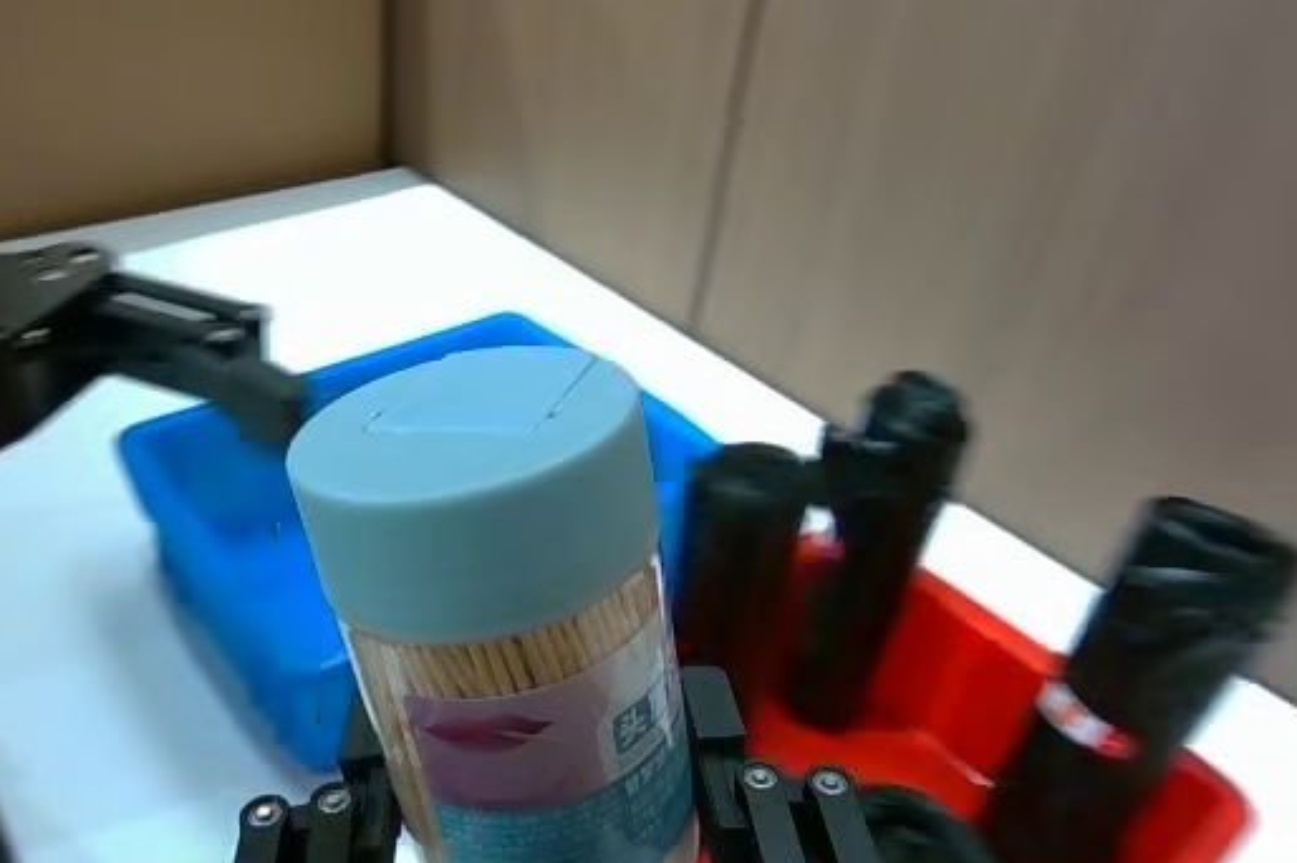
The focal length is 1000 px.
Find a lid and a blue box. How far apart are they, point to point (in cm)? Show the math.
Lid: at (475, 488), depth ≈ 11.0 cm
Blue box: at (215, 495), depth ≈ 48.2 cm
Offset across the image ≈ 14.6 cm
Depth offset = 48.2 − 11.0 = 37.2 cm
Total distance = √(offset across the image² + depth offset²) = √(14.6² + 37.2²) = 40.0 cm
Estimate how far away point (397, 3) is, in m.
0.85
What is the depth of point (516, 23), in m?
0.75
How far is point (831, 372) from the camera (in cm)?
61.9
